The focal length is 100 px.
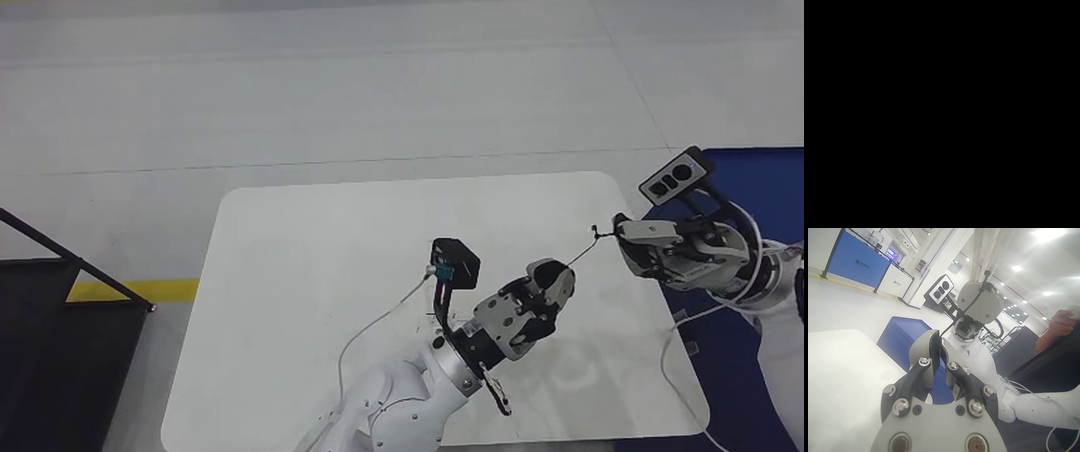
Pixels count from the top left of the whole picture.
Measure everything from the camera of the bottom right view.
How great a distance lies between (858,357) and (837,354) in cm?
7.8

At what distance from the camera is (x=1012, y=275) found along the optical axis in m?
4.804

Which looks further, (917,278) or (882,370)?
(917,278)

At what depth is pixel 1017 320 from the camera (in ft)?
19.452

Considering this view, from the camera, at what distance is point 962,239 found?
3520mm

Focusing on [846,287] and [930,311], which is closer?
[846,287]

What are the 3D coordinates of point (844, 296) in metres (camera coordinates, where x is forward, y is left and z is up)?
(2.017, 2.029, 0.932)

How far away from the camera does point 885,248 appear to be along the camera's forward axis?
384.4cm

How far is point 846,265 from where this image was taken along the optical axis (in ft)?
7.147

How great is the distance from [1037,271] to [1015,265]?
0.939 m

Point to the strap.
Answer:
(946,330)

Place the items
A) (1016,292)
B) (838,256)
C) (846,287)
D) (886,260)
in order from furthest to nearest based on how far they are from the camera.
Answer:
(1016,292)
(886,260)
(846,287)
(838,256)

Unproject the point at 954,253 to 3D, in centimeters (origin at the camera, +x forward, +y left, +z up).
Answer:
(377.2, -57.0, 331.4)

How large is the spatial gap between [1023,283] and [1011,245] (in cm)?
190.7

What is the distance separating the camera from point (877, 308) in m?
2.571

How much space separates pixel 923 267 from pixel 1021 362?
446.3 cm

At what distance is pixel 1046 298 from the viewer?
431.1cm

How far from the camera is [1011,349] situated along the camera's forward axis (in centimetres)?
170.7
